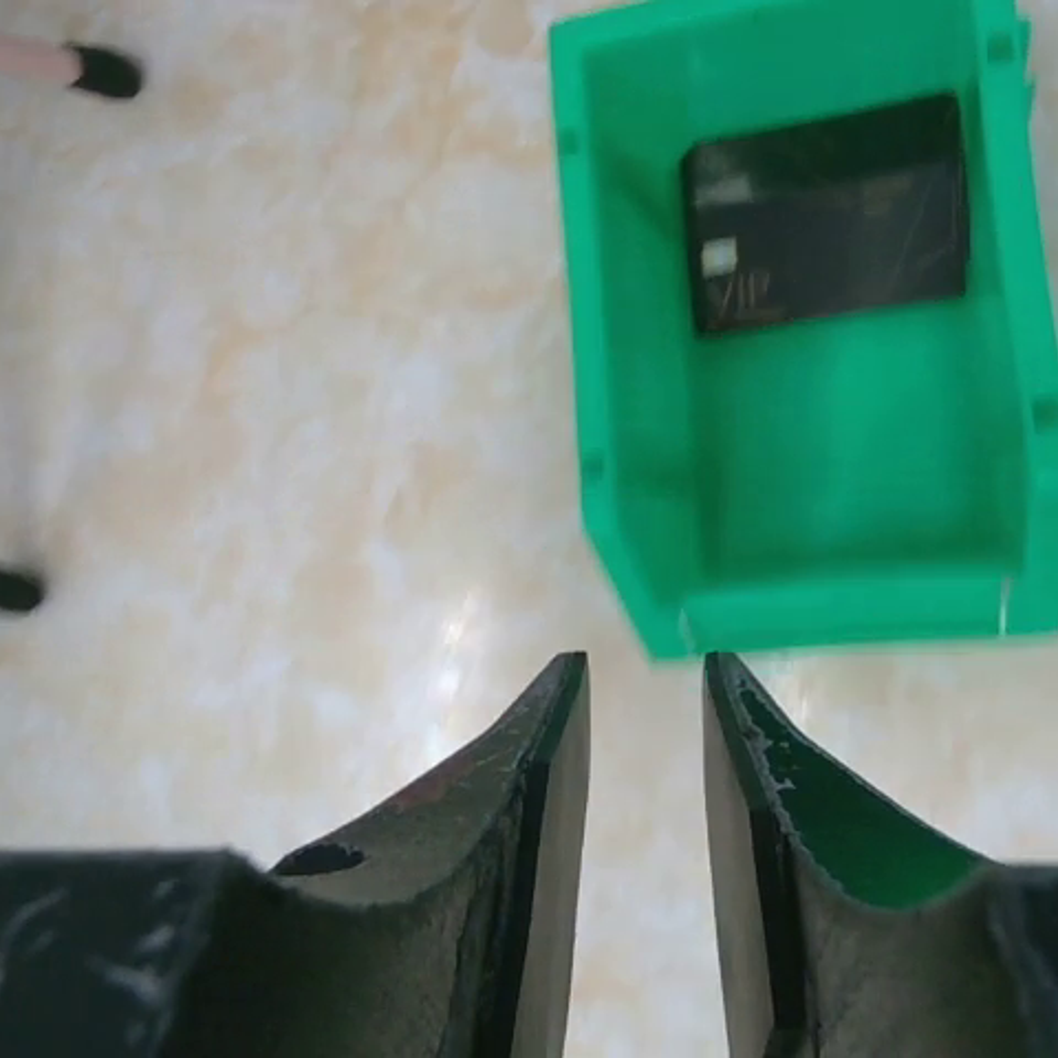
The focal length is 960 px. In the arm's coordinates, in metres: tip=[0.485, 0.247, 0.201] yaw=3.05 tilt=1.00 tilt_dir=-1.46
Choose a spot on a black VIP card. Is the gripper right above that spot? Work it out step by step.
Black VIP card: at (829, 199)
Where the gripper would land: (806, 649)
Error right in the picture ~ 0.012 m
Error up in the picture ~ 0.141 m
Picture right, in the arm's axes = (cos(yaw), sin(yaw)) = (cos(3.05), sin(3.05)) = (-0.996, 0.091)
Picture up, in the arm's axes = (-sin(yaw), cos(yaw)) = (-0.091, -0.996)
Move = error right * picture right + error up * picture up = 0.012 * (-0.996, 0.091) + 0.141 * (-0.091, -0.996) = (-0.025, -0.139) m
New position = tip + move = (0.485, 0.247) + (-0.025, -0.139) = (0.460, 0.108) m
Length of the move = sqrt((-0.025)**2 + (-0.139)**2) = 0.141 m
Lined up (within 0.02 m)? 0.141 >= 0.02, so no
